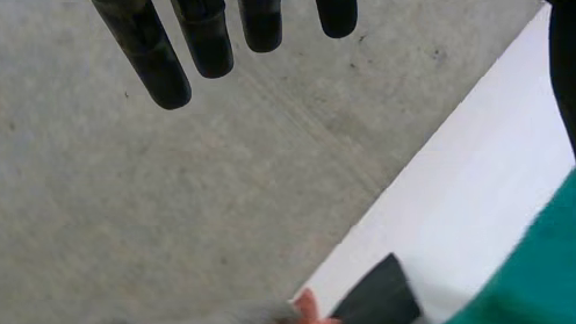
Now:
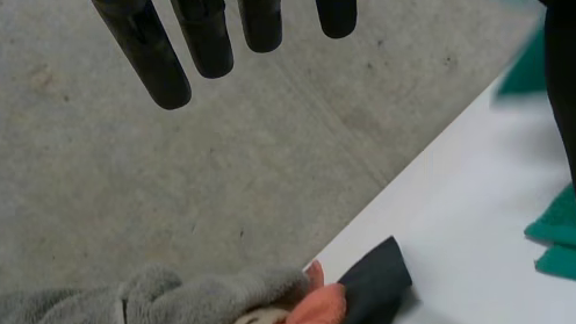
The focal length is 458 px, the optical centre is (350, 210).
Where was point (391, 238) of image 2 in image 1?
[391, 255]
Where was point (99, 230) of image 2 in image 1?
[61, 271]
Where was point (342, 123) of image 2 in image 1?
[326, 130]
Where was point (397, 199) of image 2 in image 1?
[394, 208]
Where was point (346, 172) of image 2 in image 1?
[335, 183]
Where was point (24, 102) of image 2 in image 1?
out of view
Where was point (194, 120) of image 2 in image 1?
[161, 139]
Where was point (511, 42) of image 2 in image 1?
[502, 28]
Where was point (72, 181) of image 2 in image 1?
[26, 219]
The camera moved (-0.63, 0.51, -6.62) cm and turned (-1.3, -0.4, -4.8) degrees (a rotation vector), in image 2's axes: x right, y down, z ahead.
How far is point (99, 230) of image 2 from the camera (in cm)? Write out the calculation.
Same point in image 1: (61, 271)
Lens distortion: small
With the camera's turn undone = (61, 271) rotated by (1.3, 0.4, 4.8) degrees = (62, 236)
Shift in x = 62 − 99 = -37 px
Pixels from centre = 62 − 350 = -288 px
Depth = (focal length × move right − pixels from centre × move ahead) / shift = (458 × (-0.63) − (-288) × (-6.62)) / (-37) = (-288.54 − 1906.56) / (-37) = -2195.1 / (-37) = 59.3 cm
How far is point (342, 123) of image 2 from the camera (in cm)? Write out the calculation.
Same point in image 1: (326, 130)
Lens distortion: small
With the camera's turn undone = (326, 130) rotated by (1.3, 0.4, 4.8) degrees = (336, 118)
Shift in x = 336 − 342 = -6 px, too small to triangulate
Depth ≈ 68.1 cm
